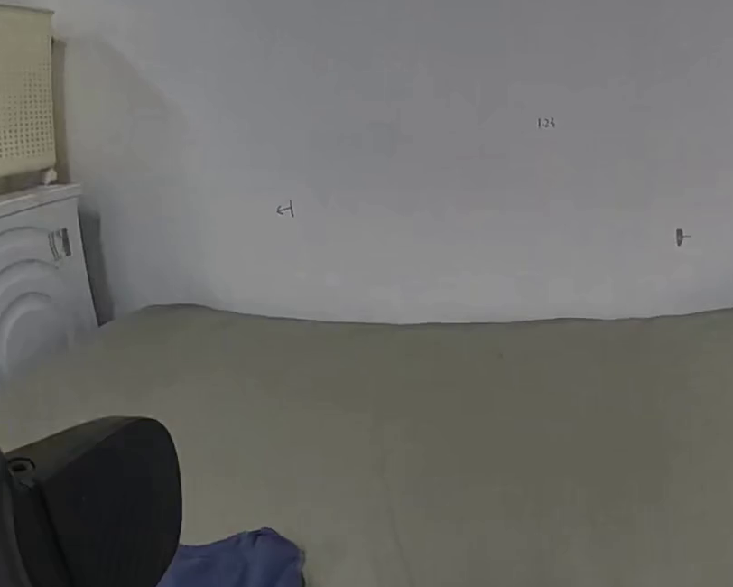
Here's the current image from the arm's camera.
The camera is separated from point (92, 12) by 1.219 metres.
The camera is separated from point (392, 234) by 1.219 metres.
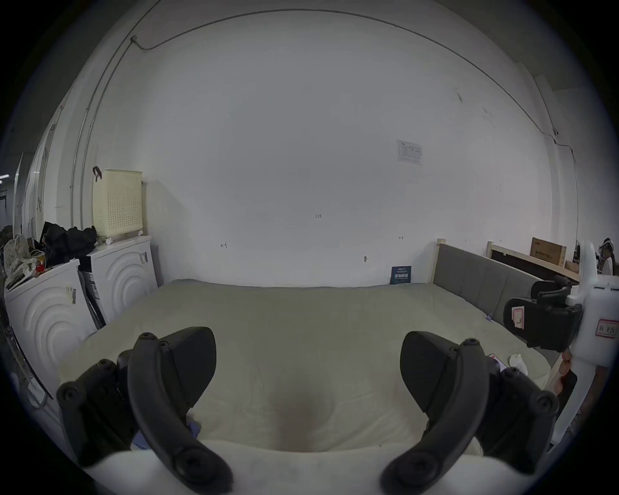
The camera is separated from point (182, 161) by 1.008 metres.
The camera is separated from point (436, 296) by 0.938 metres.
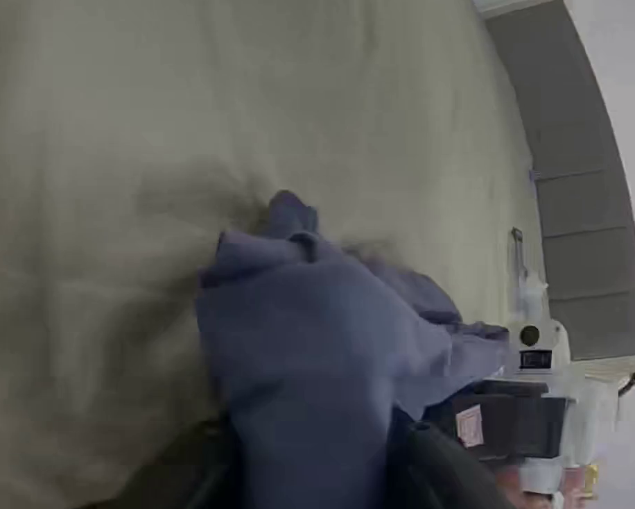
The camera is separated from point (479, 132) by 0.522 metres.
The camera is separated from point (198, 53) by 0.110 metres.
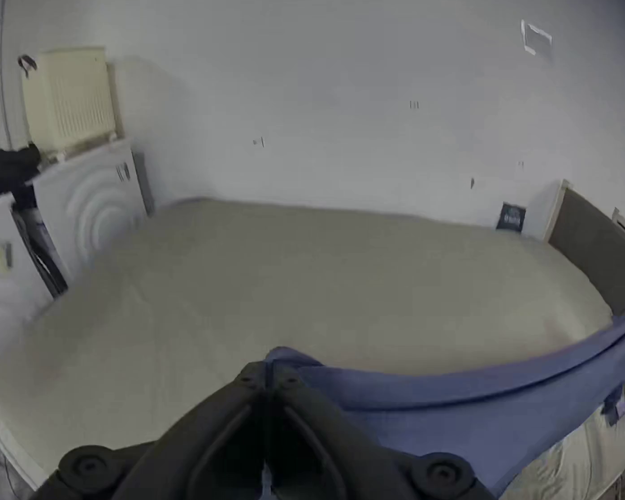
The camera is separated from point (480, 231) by 1.021 metres.
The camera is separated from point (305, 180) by 1.083 metres.
